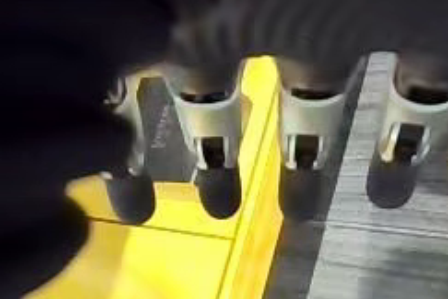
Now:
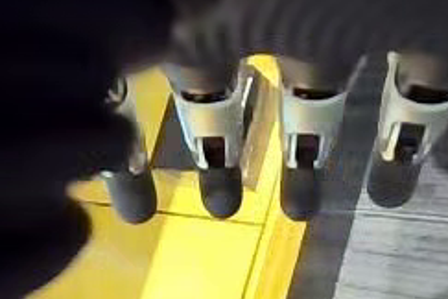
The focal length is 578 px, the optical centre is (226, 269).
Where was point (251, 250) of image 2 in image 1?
[222, 262]
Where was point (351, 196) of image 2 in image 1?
[322, 208]
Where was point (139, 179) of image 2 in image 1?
on the gripper
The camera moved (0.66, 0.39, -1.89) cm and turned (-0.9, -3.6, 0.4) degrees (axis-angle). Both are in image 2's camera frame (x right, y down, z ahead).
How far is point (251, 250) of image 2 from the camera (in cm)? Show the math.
Same point in image 1: (222, 262)
Lens distortion: small
Without the rotation = (222, 262) rotated by (0.9, 3.6, -0.4) degrees = (258, 253)
Parallax in x = 258 - 251 = 7 px, too small to triangulate
Depth by eye: about 52.5 cm
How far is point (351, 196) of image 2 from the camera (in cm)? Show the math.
Same point in image 1: (322, 208)
Lens distortion: small
Without the rotation = (322, 208) rotated by (0.9, 3.6, -0.4) degrees = (360, 197)
Parallax in x = 360 - 351 = 9 px, too small to triangulate
Depth by eye: about 73.0 cm
